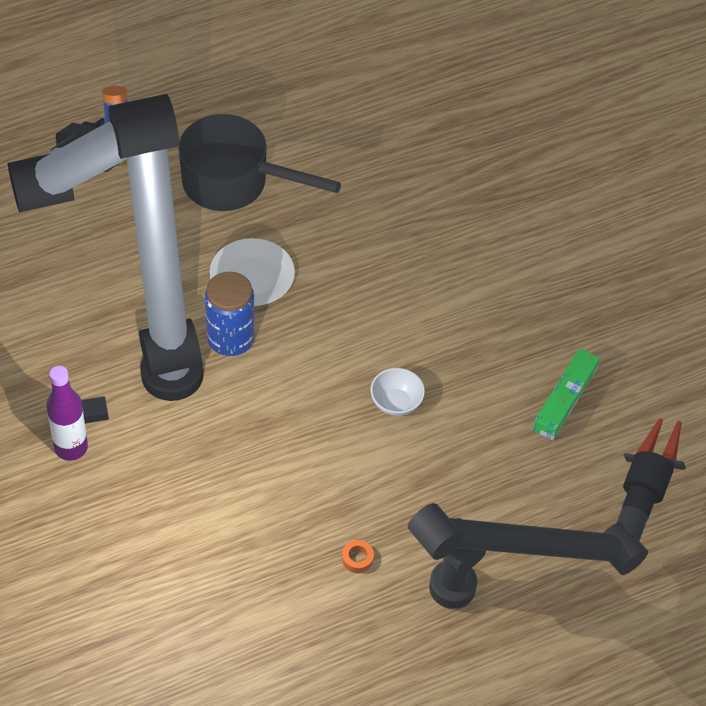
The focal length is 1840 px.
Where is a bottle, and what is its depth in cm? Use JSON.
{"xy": [66, 417], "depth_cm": 314.6}
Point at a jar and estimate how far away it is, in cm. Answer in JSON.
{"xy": [229, 313], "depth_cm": 328.8}
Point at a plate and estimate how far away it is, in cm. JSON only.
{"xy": [257, 267], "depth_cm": 351.5}
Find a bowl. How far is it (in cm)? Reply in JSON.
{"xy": [397, 391], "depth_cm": 336.4}
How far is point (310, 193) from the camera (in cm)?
363.0
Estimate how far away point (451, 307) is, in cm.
348.3
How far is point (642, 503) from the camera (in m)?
3.11
